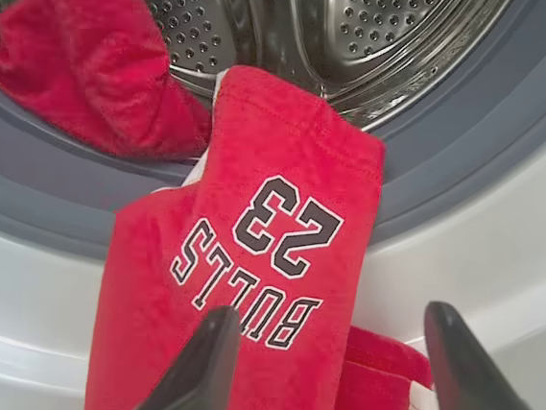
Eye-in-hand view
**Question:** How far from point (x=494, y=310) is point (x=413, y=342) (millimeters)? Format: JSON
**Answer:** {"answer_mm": 47}

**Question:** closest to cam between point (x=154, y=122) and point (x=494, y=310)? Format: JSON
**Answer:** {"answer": "point (x=494, y=310)"}

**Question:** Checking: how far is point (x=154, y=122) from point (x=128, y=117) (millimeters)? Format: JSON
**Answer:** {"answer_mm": 14}

